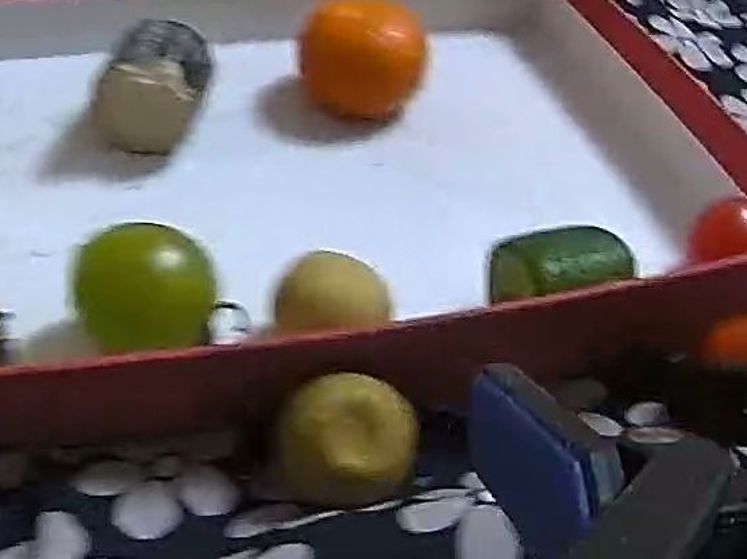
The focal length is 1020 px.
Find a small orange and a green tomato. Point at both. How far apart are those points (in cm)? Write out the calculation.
Small orange: pixel (364, 49), depth ≈ 32.1 cm
Green tomato: pixel (146, 286), depth ≈ 22.7 cm
Gap across the image ≈ 8.8 cm
Depth gap = 32.1 - 22.7 = 9.4 cm
Total distance = sqrt(gap across the image^2 + depth gap^2) = sqrt(8.8^2 + 9.4^2) = 12.9 cm
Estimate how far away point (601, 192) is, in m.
0.303
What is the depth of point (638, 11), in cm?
41.0
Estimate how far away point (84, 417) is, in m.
0.207
